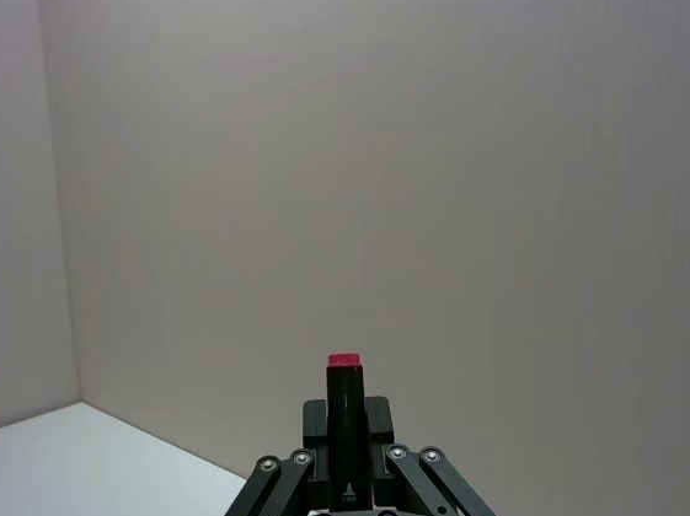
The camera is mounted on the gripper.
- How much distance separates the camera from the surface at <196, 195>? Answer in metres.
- I'd estimate 0.547 metres.
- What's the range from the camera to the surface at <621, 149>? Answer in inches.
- Somewhere near 11.9 inches.
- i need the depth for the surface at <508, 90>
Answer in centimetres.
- Estimated at 33.8 centimetres.
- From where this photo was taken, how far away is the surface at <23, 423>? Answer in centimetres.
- Close to 69.6 centimetres.
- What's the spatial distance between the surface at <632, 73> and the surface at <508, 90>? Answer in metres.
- About 0.074 metres, straight-line.
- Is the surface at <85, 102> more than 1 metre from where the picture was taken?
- no
